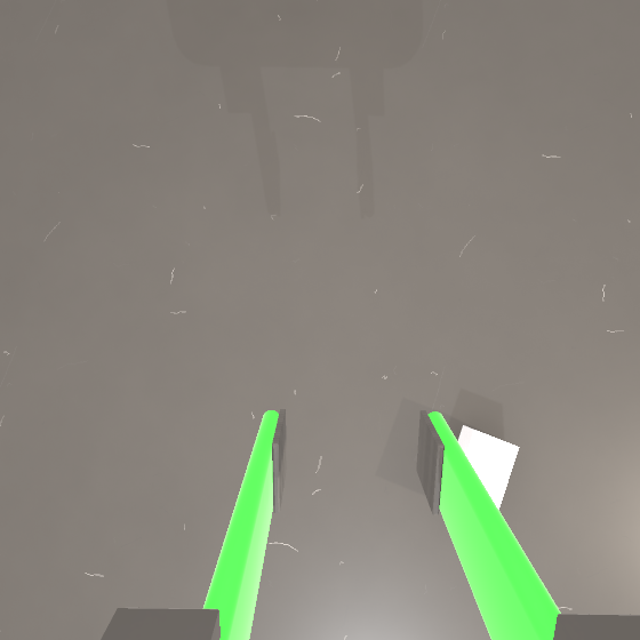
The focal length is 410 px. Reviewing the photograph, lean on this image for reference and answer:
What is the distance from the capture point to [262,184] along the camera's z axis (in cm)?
27.5

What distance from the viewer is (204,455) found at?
25.4cm

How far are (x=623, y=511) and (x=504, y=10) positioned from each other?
331 millimetres

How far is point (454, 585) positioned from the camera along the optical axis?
0.786 ft

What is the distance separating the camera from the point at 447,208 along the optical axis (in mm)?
268

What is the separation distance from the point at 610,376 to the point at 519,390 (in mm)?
56

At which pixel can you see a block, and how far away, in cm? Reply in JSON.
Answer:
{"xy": [489, 460], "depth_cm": 22.9}

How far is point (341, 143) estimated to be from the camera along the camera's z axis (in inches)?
10.89

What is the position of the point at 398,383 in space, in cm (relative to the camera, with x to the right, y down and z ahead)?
(4.8, 3.9, 25.5)

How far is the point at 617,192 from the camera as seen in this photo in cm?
26.6

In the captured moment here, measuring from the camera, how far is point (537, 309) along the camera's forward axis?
258mm

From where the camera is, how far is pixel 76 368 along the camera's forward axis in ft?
0.865

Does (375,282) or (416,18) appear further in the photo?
(416,18)

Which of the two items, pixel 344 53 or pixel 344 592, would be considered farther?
pixel 344 53

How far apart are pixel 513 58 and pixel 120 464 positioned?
369 millimetres

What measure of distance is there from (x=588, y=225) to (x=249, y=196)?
0.219m

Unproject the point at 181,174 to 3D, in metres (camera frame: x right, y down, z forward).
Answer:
(-0.093, -0.098, 0.278)
